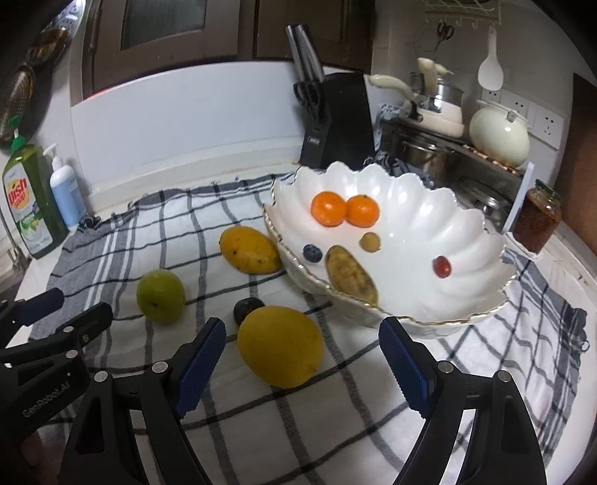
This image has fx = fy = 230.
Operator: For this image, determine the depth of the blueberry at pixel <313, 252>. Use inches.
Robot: 9.4
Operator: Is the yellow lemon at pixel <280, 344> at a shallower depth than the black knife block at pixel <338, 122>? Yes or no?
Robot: Yes.
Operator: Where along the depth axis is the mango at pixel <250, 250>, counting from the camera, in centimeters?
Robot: 22.4
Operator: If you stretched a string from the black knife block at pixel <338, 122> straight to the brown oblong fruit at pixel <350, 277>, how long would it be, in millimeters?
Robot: 350
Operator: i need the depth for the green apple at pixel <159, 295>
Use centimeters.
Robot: 16.5
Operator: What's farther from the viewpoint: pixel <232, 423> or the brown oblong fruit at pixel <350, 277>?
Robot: brown oblong fruit at pixel <350, 277>
